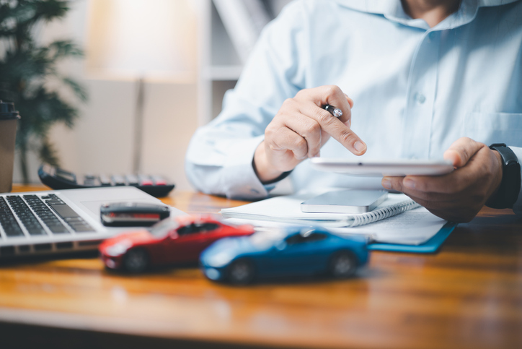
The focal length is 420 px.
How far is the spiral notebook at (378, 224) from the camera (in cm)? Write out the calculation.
Edge pixels: (219, 211), (455, 226)
Real size ≈ 30.9 cm
Size in pixels = sqrt((455 - 219)^2 + (226 - 211)^2) = 236 px
Distance from the camera = focal length * real size / size in pixels = 420 * 30.9 / 236 = 55.0 cm
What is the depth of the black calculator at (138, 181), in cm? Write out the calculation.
Edge pixels: (38, 174), (173, 188)
Real size ≈ 27.7 cm
Size in pixels = sqrt((173 - 38)^2 + (188 - 174)^2) = 136 px
Distance from the camera = focal length * real size / size in pixels = 420 * 27.7 / 136 = 85.5 cm
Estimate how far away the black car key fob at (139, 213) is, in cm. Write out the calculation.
Edge pixels: (100, 214), (170, 214)
Real size ≈ 7.4 cm
Size in pixels = 170 - 100 = 70 px
Distance from the camera = focal length * real size / size in pixels = 420 * 7.4 / 70 = 44.4 cm
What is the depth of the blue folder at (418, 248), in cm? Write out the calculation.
Edge pixels: (368, 248), (456, 224)
Real size ≈ 10.0 cm
Size in pixels = sqrt((456 - 368)^2 + (248 - 224)^2) = 91 px
Distance from the camera = focal length * real size / size in pixels = 420 * 10.0 / 91 = 46.2 cm
